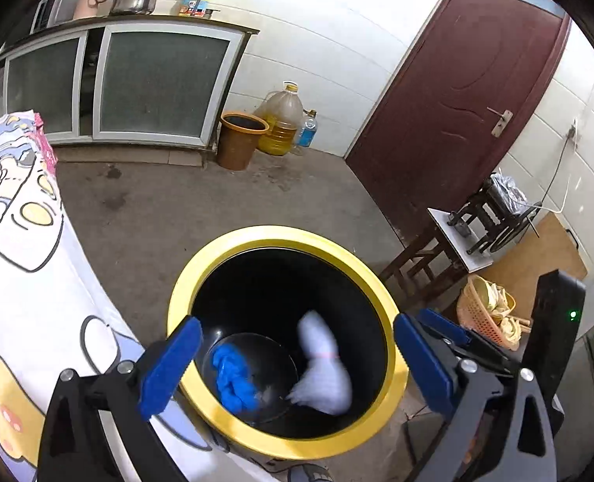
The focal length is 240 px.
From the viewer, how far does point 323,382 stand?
0.773ft

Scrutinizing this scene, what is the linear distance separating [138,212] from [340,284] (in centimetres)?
84.7

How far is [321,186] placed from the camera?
1482mm

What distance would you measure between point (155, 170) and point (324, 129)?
1.296 metres

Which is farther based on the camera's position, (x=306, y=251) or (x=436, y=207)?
(x=436, y=207)

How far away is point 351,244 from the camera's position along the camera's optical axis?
120.1 centimetres

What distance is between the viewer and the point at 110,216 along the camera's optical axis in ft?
2.379

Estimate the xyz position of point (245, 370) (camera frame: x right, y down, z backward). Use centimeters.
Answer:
(-6.7, 16.6, -27.2)

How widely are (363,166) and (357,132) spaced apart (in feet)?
1.086

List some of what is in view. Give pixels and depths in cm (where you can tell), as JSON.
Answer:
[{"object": "dark red door", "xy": [454, 100], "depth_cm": 103.0}, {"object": "basket", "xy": [485, 315], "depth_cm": 59.1}, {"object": "cartoon cloth", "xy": [31, 288]}, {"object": "blue plastic bag", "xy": [233, 378], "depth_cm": 25.2}, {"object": "white foam net", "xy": [325, 374]}]

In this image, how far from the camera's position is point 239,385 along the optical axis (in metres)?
0.247

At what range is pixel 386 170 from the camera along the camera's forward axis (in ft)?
5.168

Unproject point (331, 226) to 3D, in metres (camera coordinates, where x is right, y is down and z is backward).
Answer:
(0.180, -0.074, -1.237)

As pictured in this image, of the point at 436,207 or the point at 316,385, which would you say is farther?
the point at 436,207

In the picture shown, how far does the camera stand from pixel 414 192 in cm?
136.2

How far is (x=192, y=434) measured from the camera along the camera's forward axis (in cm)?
10.6

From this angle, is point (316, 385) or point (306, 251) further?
point (306, 251)

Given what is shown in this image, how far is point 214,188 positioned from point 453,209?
48.87 inches
